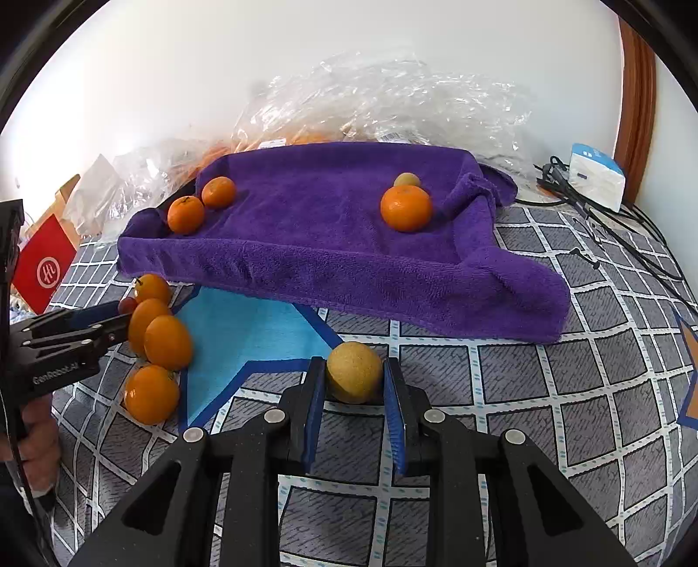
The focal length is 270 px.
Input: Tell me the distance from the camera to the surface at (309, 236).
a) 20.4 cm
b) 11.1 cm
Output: a
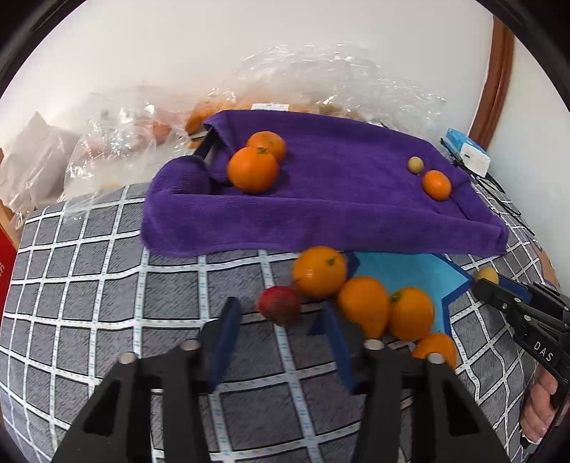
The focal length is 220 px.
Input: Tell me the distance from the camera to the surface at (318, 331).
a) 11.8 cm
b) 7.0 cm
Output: a
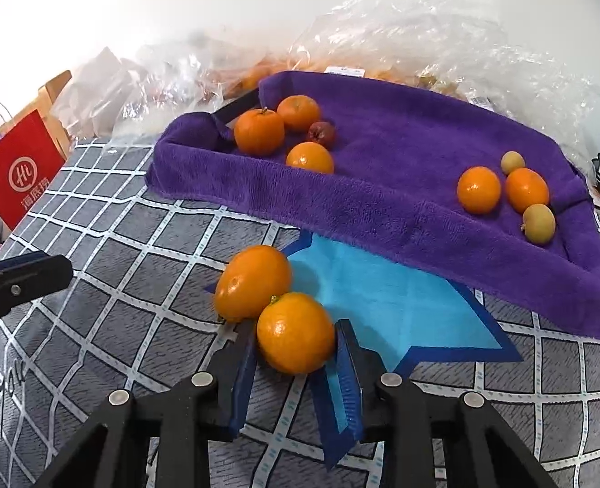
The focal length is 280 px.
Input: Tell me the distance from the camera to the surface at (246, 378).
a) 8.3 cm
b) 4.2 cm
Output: a
